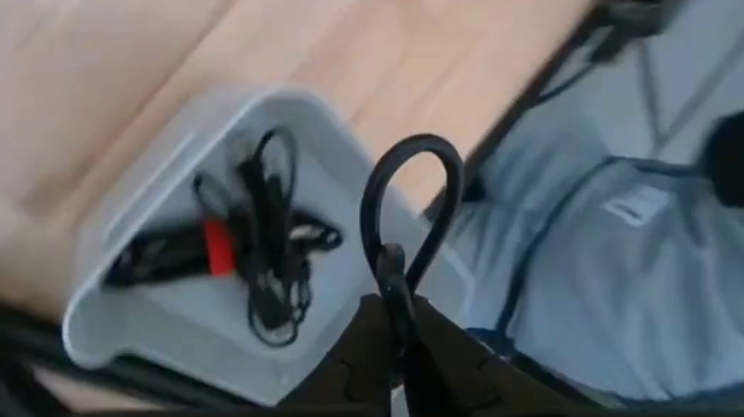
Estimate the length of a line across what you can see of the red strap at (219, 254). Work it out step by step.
True size ≈ 3.2 cm
Edge pixels: (214, 220), (223, 274)
Size in pixels = √((223 − 214)² + (274 − 220)²) = 55 px
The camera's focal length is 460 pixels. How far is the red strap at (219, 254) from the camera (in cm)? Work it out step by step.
Distance from the camera = focal length × true size ÷ size in pixels = 460 × 3.2 ÷ 55 = 26.8 cm
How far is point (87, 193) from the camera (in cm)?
23.3
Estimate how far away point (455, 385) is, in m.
0.066
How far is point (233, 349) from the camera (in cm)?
29.3
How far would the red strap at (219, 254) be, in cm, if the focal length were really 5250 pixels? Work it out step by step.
Distance from the camera = focal length × true size ÷ size in pixels = 5250 × 3.2 ÷ 55 = 305.5 cm
